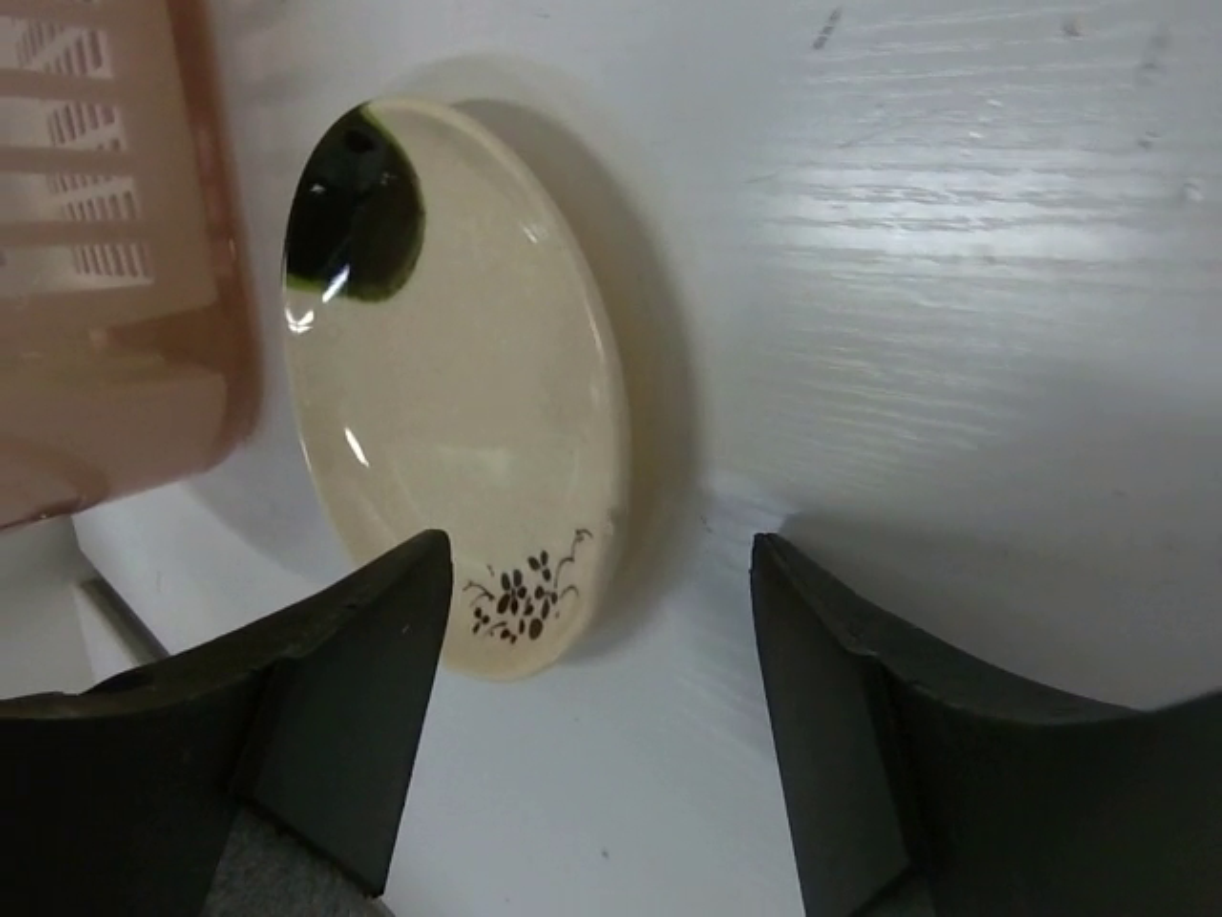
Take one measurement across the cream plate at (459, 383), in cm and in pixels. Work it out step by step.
Actual size: about 14.3 cm
Edge pixels: (403, 100), (511, 677)
Size in pixels = sqrt((511 - 403)^2 + (677 - 100)^2) = 587 px
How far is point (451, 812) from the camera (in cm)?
27.6
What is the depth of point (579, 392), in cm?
17.0
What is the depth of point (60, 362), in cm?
24.2
